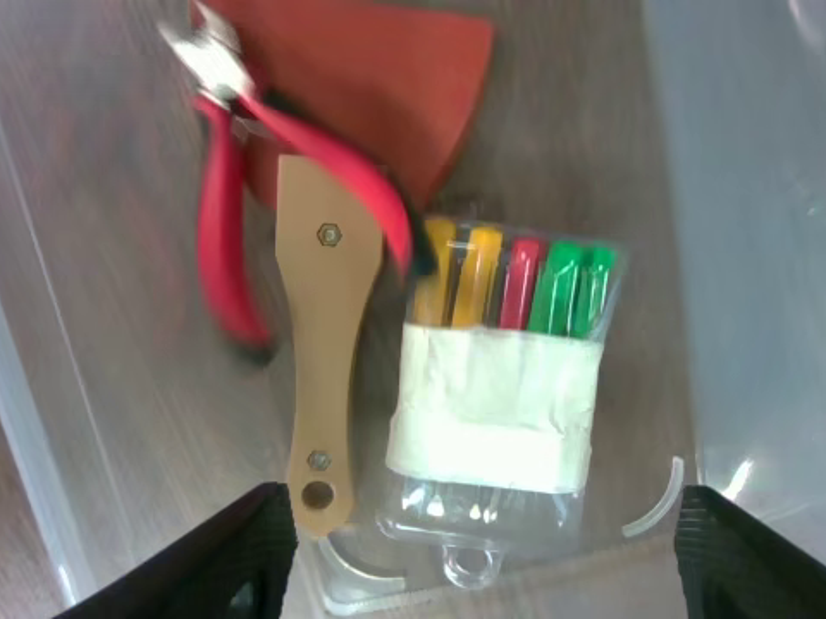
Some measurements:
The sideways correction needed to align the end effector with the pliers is 78 millimetres to the left.
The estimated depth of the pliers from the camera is 173 millimetres.
